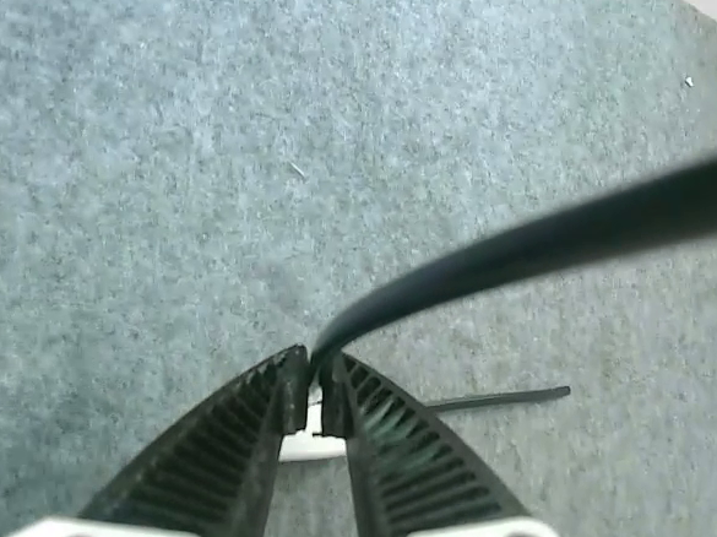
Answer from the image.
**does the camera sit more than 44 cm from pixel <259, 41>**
Nope

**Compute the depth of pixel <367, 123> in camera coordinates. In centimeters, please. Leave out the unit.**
28.1

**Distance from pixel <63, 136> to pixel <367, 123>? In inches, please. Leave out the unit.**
5.4

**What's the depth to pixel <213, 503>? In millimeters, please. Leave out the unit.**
83

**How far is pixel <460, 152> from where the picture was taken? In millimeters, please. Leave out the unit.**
304

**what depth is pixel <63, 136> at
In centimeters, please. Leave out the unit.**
21.6

